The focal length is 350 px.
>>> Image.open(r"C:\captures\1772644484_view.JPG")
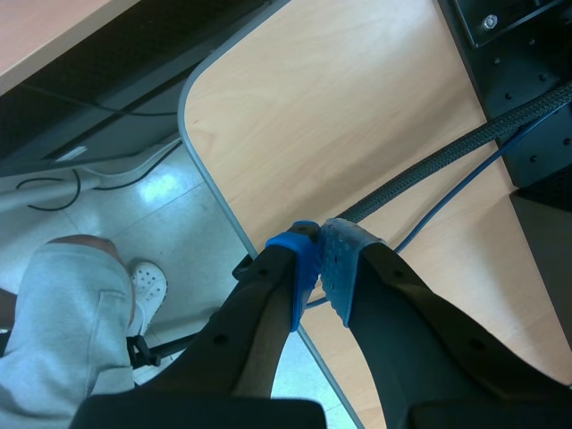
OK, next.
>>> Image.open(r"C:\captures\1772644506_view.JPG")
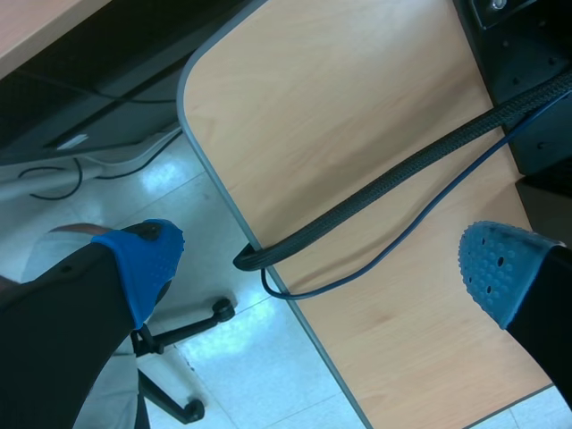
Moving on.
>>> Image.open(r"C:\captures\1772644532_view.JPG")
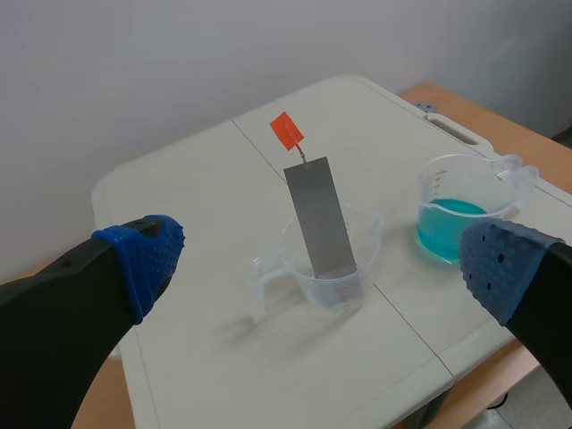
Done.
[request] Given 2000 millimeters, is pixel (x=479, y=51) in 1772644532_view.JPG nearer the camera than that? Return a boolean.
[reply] true
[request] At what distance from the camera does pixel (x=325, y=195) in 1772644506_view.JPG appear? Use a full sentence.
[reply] The camera sees pixel (x=325, y=195) in 1772644506_view.JPG at a depth of 319 millimeters.
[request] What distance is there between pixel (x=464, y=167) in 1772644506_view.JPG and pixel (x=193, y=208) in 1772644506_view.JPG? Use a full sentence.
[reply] The segment joining pixel (x=464, y=167) in 1772644506_view.JPG and pixel (x=193, y=208) in 1772644506_view.JPG has a length of 937 millimeters.
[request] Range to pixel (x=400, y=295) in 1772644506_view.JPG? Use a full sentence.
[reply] The camera sees pixel (x=400, y=295) in 1772644506_view.JPG at a depth of 344 millimeters.
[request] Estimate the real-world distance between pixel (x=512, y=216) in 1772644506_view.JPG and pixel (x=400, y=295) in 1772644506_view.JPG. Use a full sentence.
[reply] The real-world distance between pixel (x=512, y=216) in 1772644506_view.JPG and pixel (x=400, y=295) in 1772644506_view.JPG is approximately 126 millimeters.
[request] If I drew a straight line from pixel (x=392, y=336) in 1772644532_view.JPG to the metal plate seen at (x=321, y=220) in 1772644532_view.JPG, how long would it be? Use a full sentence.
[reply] The vector from pixel (x=392, y=336) in 1772644532_view.JPG to the metal plate seen at (x=321, y=220) in 1772644532_view.JPG has a length of 135 millimeters.
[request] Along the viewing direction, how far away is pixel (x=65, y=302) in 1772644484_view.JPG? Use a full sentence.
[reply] From the lens, pixel (x=65, y=302) in 1772644484_view.JPG is about 586 millimeters away.
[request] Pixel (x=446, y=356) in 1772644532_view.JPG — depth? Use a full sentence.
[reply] From where the picture was taken, pixel (x=446, y=356) in 1772644532_view.JPG is about 326 millimeters away.
